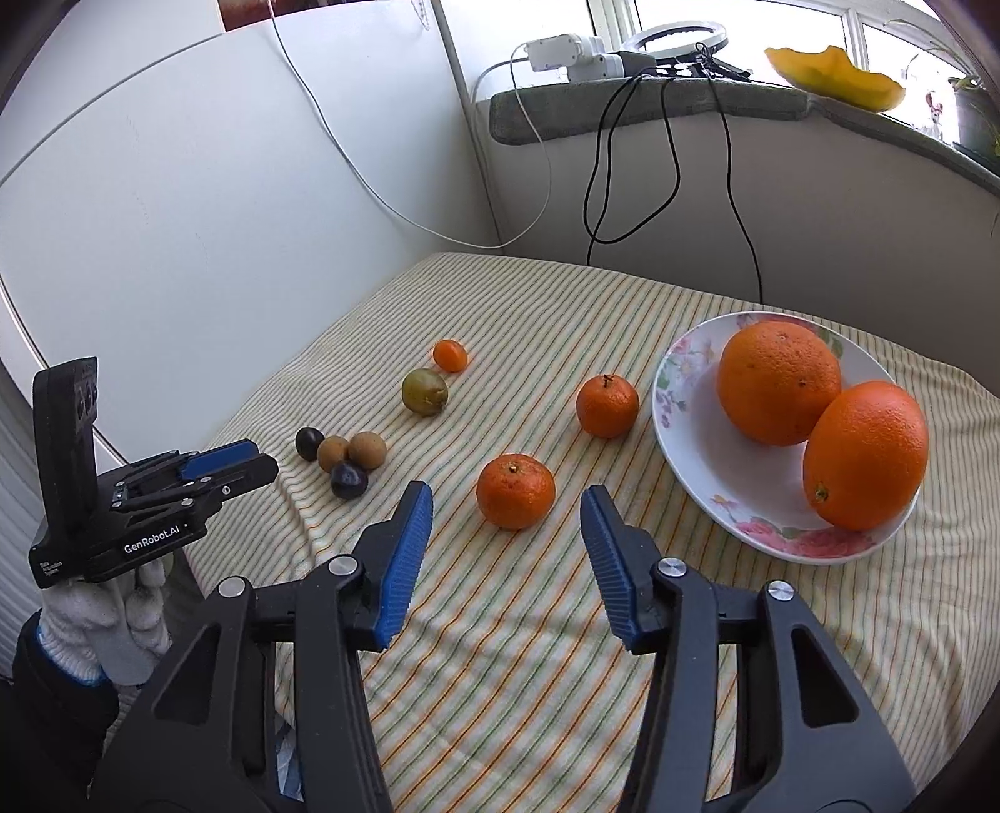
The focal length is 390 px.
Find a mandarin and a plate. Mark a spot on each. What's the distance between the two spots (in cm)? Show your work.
Mandarin: pixel (516, 491), depth: about 17.7 cm
Plate: pixel (688, 388), depth: about 20.9 cm
Gap across the image: about 11.4 cm
Depth gap = 20.9 - 17.7 = 3.2 cm
Total distance = sqrt(gap across the image^2 + depth gap^2) = sqrt(11.4^2 + 3.2^2) = 11.8 cm
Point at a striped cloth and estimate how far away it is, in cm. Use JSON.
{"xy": [500, 657], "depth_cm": 14.4}
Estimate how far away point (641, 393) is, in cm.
24.4
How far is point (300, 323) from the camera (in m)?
0.396
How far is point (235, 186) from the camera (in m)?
0.276
